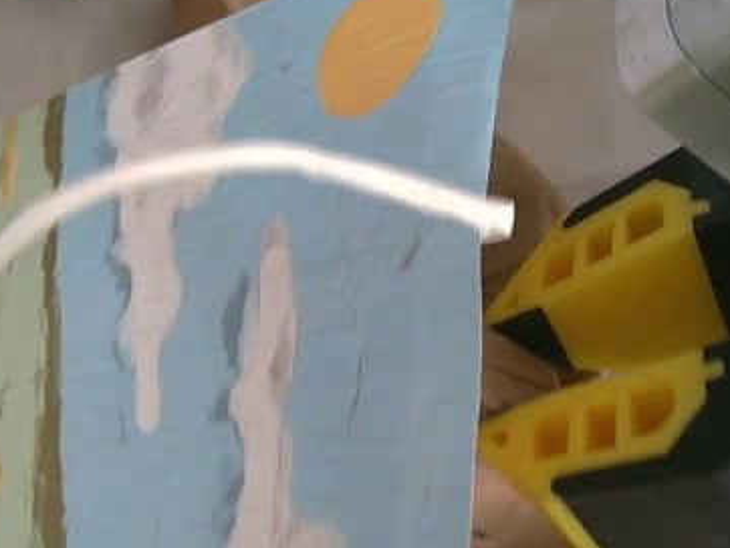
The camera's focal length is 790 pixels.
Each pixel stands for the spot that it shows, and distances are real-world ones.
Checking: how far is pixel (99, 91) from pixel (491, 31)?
Approximately 11.5 cm
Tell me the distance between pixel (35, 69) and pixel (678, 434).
Approximately 35.0 cm
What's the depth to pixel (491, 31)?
Approximately 14.3 cm
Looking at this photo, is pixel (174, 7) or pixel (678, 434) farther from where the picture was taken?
Pixel (174, 7)
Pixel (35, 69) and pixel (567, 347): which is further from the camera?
Pixel (35, 69)
